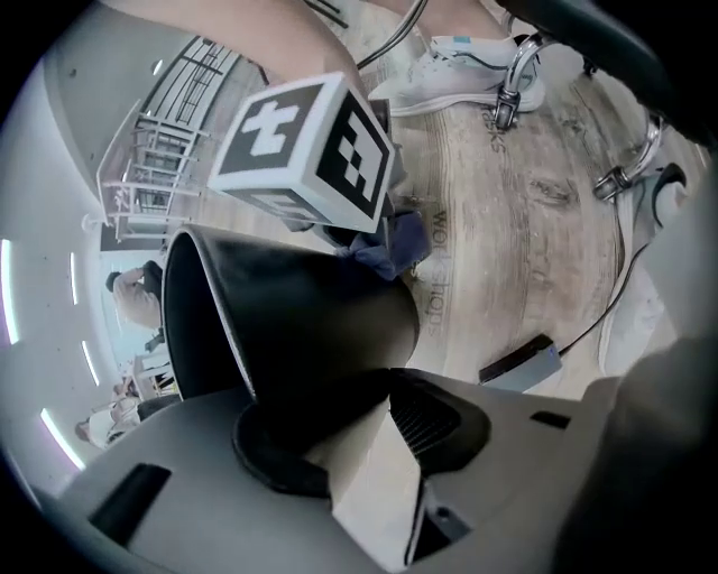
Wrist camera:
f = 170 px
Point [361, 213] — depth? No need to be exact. 0.09 metres
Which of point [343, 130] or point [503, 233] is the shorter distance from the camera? point [343, 130]
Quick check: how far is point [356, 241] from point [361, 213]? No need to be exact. 0.10 metres
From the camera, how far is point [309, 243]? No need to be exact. 0.36 metres
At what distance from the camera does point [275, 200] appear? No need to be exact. 0.08 metres
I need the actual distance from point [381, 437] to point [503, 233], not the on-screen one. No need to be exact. 0.46 metres
